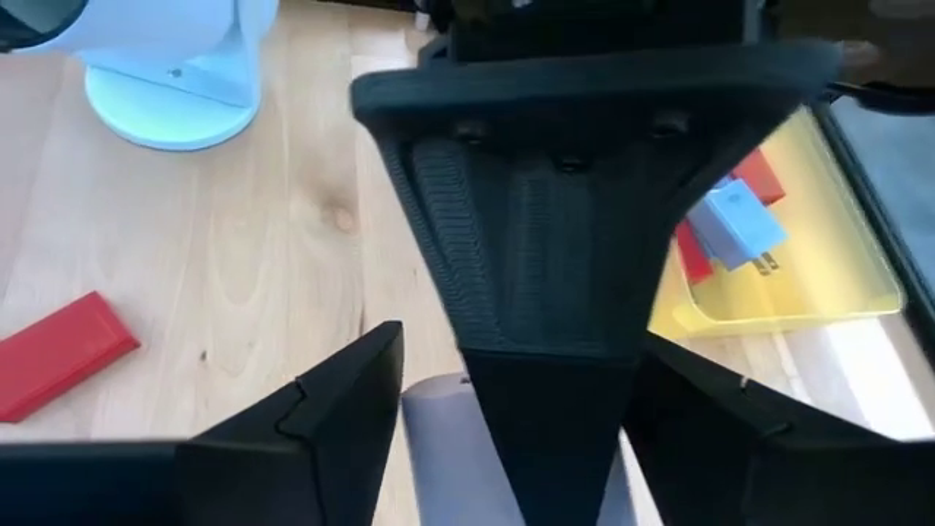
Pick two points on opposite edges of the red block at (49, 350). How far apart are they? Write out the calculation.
Real size ≈ 3.6 cm
Edge pixels: (33, 324), (72, 386)
Apparent size = √((72 - 33)² + (386 - 324)²) = 73 px
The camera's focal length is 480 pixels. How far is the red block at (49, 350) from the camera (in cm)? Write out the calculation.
Depth = focal length · real size / apparent size = 480 · 3.6 / 73 = 23.7 cm
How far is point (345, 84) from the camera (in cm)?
36.8
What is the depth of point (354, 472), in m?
0.074
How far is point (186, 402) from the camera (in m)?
0.254
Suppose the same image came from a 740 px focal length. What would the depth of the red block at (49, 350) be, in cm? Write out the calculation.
Depth = focal length · real size / apparent size = 740 · 3.6 / 73 = 36.5 cm
